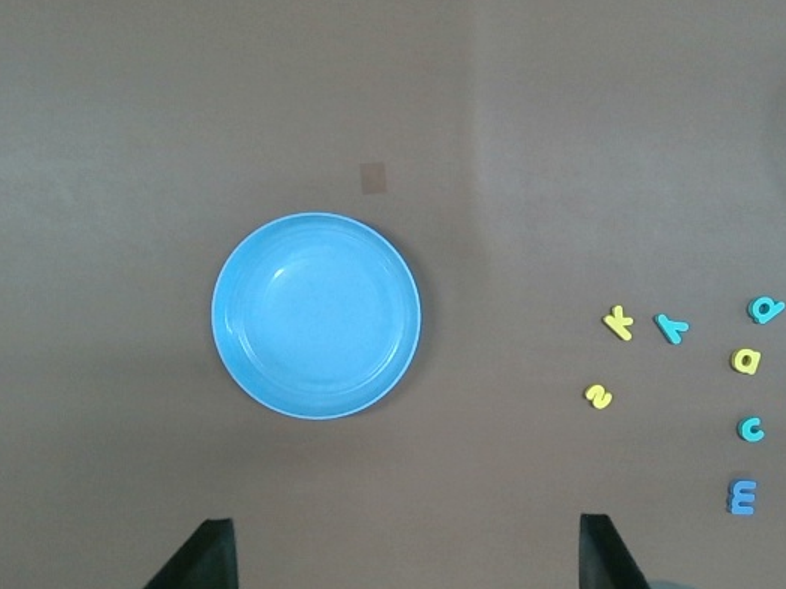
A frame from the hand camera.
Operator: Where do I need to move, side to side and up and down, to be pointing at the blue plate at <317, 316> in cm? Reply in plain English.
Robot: Adjust 11.8 centimeters left and 1.7 centimeters up.
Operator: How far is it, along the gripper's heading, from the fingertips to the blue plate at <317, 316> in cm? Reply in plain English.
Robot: 40.9 centimeters along the approach axis.
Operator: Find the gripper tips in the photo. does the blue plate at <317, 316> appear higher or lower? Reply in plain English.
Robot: The blue plate at <317, 316> is higher in the photo.
